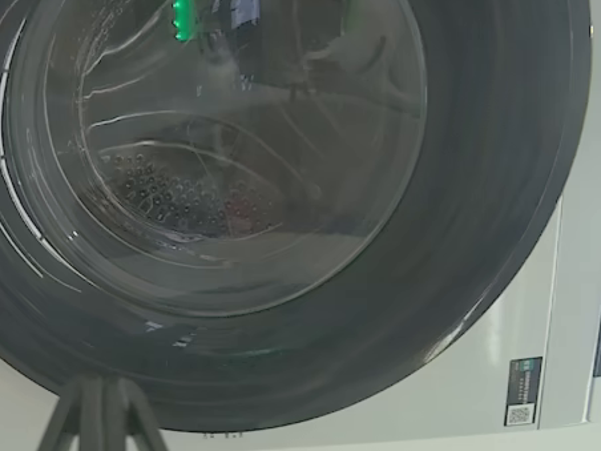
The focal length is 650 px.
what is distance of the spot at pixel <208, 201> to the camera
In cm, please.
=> It's about 55.1 cm away.
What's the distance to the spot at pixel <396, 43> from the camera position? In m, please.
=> 0.513 m.
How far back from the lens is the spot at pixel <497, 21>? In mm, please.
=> I'd estimate 475 mm.
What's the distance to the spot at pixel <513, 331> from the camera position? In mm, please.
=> Somewhere near 584 mm.
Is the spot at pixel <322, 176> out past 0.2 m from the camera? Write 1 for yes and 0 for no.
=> 1
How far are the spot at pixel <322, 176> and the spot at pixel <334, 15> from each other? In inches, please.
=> About 4.5 in.
